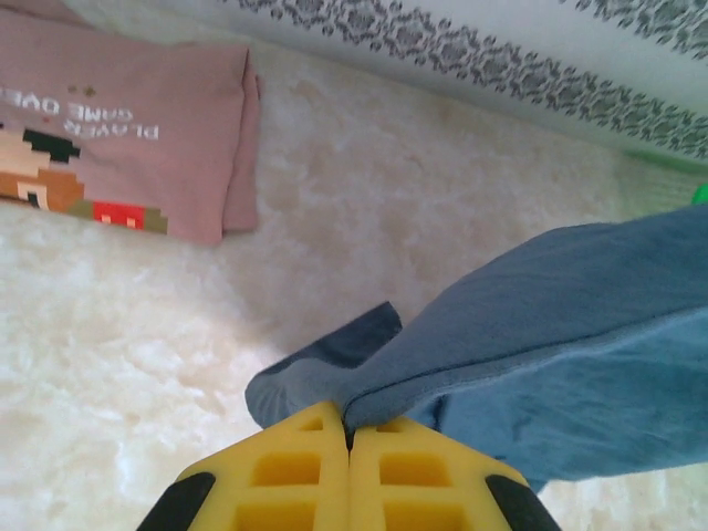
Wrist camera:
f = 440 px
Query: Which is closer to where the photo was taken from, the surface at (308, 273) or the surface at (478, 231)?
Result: The surface at (308, 273)
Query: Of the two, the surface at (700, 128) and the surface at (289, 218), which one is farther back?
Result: The surface at (700, 128)
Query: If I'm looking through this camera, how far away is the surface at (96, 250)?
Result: Approximately 38.9 centimetres
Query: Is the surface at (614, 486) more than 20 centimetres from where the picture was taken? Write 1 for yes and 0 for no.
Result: 1
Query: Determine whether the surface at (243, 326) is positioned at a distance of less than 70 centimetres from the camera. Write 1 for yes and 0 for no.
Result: 1
